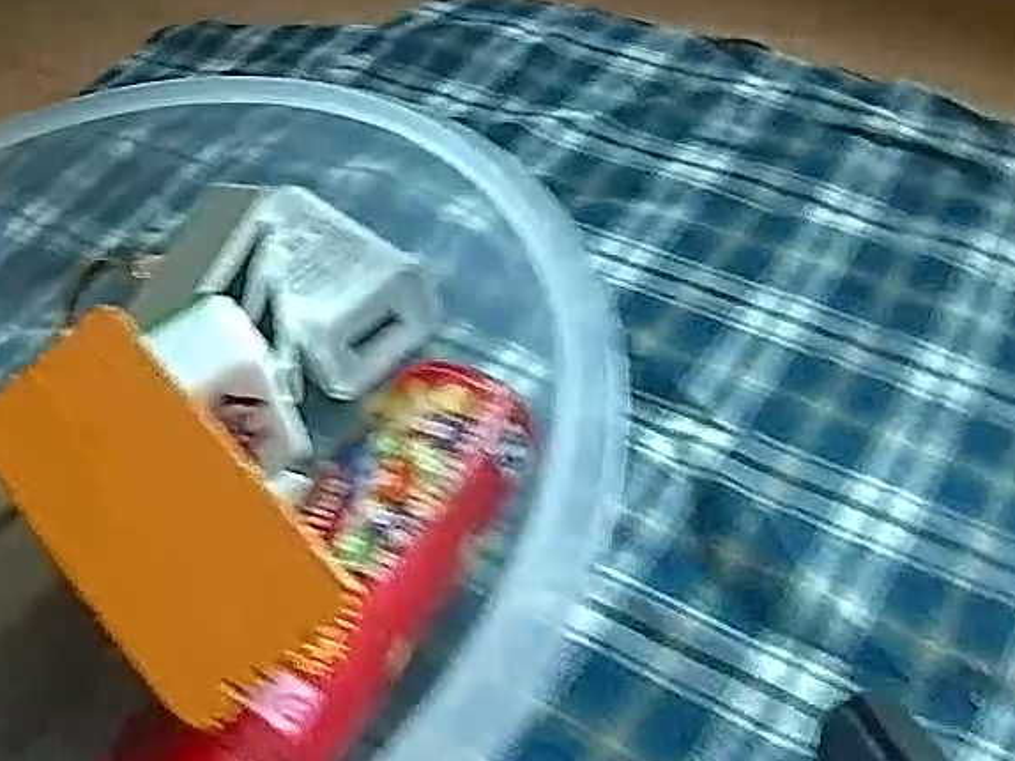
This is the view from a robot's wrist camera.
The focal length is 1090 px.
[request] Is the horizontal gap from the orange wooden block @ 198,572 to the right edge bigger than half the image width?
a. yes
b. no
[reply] a.
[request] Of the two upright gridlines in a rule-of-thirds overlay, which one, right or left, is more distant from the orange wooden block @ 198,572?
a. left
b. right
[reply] b.
